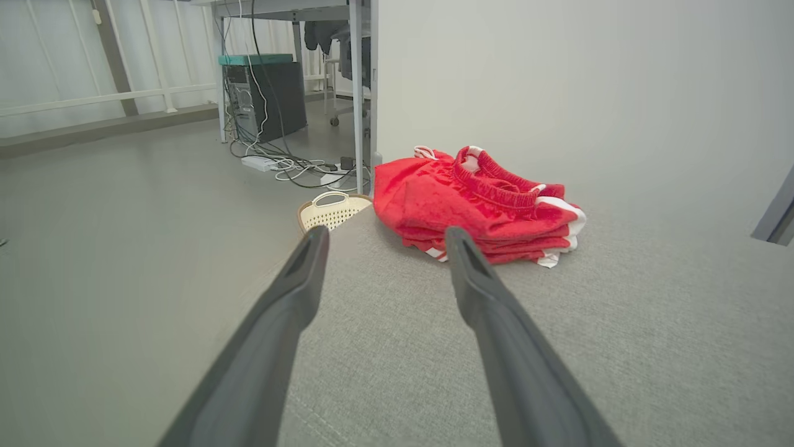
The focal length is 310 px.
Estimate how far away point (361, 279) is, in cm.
31.3
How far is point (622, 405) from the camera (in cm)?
20.2
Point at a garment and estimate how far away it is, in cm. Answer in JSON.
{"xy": [478, 208], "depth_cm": 30.8}
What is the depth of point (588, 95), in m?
0.689
